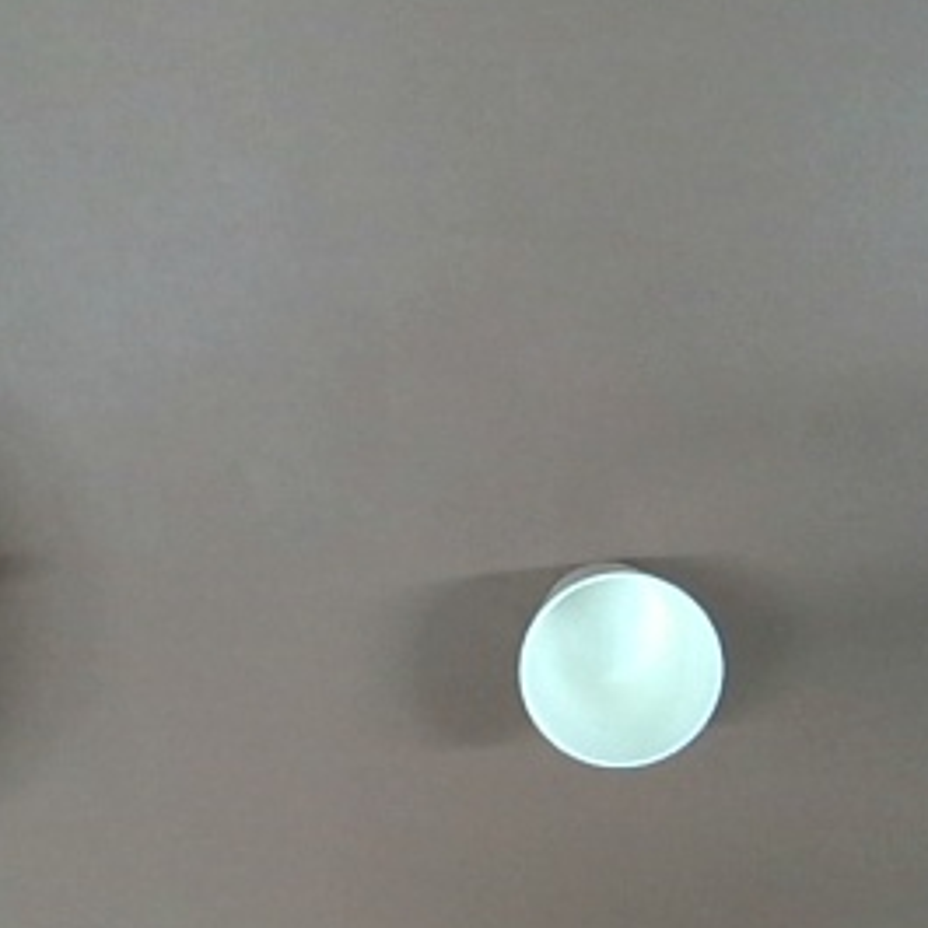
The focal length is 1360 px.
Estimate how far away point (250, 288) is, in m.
0.58
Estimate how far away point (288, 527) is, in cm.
60.0
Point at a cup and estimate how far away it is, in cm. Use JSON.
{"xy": [618, 649], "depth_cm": 54.2}
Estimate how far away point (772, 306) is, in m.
0.57
